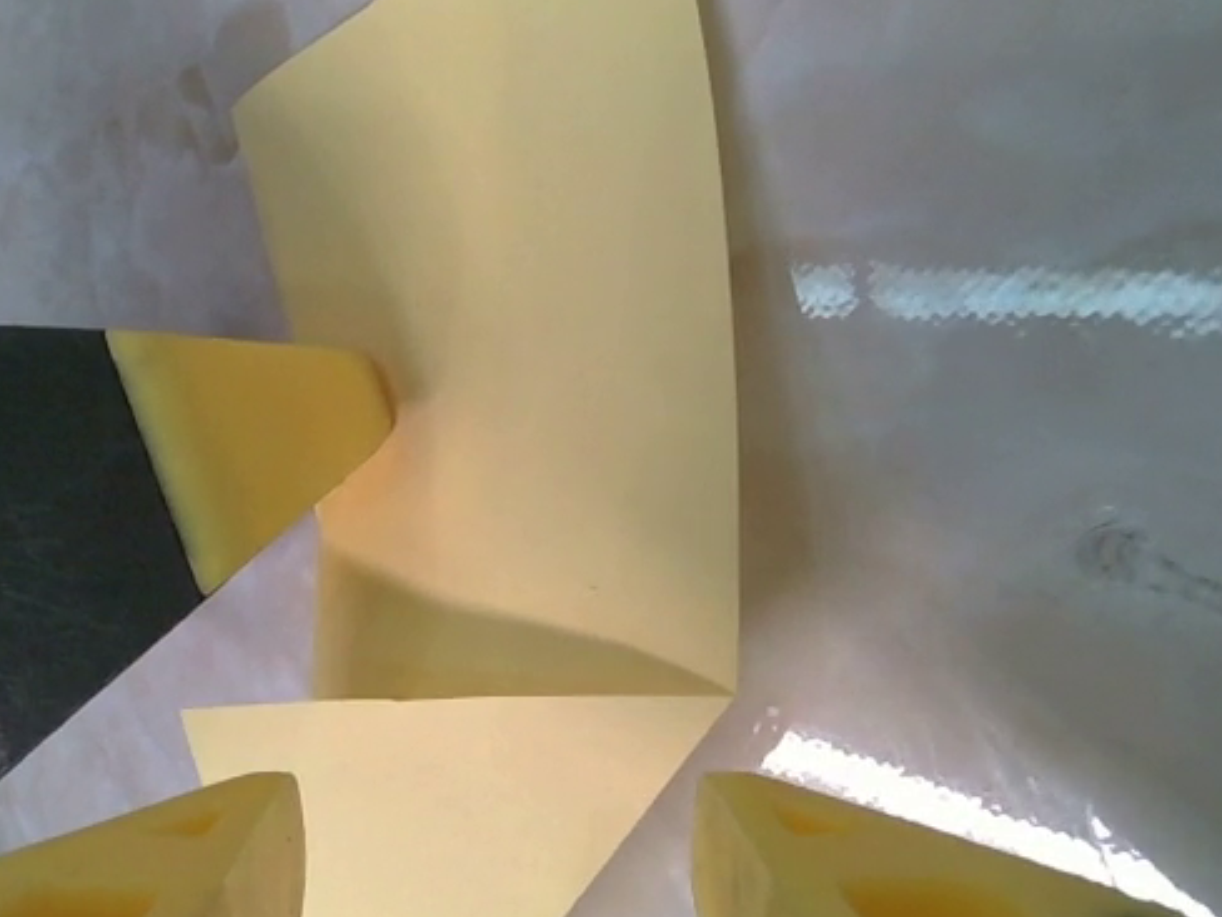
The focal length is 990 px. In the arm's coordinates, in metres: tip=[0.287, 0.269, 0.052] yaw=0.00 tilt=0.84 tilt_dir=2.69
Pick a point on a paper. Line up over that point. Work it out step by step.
Paper: at (484, 171)
Spot straight below the gripper: (737, 698)
Offset right in the image ≈ -0.041 m
Offset up in the image ≈ 0.069 m
Image right, in the arm's axes = (cos(yaw), sin(yaw)) = (cos(0.00), sin(0.00)) = (1.000, 0.000)
Image up, in the arm's axes = (-sin(yaw), cos(yaw)) = (0.000, 1.000)
Move = offset right × image right + offset up × image up = -0.041 × (1.000, 0.000) + 0.069 × (0.000, 1.000) = (-0.041, 0.069) m
Target = tip + move = (0.287, 0.269) + (-0.041, 0.069) = (0.246, 0.338) m
Distance to move = √((-0.041)² + 0.069²) = 0.080 m
Lined up before moving (within 0.02 m)? 0.080 ≥ 0.02, so no
